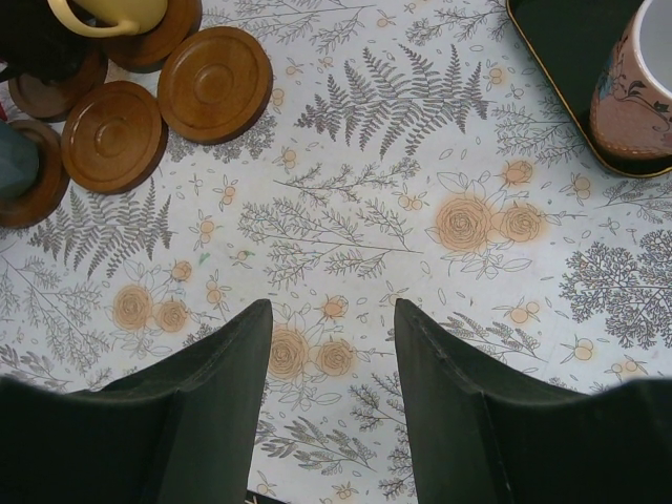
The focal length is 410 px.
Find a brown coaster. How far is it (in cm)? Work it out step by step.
Location: (215, 81)
Opposite edges: (173, 127), (258, 43)
Apparent span = √((258 − 173)² + (127 − 43)²) = 120 px
Actual span ≈ 10.6 cm
Distance = focal length × actual span ÷ apparent span = 410 × 10.6 ÷ 120 = 36.2 cm
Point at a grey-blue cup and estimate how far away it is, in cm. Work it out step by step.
Location: (19, 156)
Opposite edges: (19, 132), (19, 195)
Apparent span = 195 − 132 = 63 px
Actual span ≈ 5.9 cm
Distance = focal length × actual span ÷ apparent span = 410 × 5.9 ÷ 63 = 38.4 cm
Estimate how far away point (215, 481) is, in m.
0.082
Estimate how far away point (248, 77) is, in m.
0.360
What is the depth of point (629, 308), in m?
0.279
